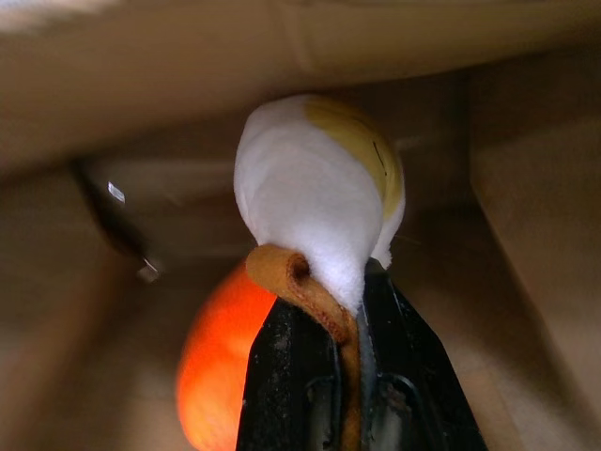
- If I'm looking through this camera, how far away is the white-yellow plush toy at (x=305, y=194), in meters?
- 0.079 m
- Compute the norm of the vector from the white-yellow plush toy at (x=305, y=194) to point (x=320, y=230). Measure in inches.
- 0.4 in
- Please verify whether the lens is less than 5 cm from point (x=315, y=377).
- no
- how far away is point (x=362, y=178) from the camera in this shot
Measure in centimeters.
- 8.6 cm
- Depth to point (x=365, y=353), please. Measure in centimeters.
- 6.5 cm
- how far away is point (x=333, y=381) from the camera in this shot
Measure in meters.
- 0.062 m
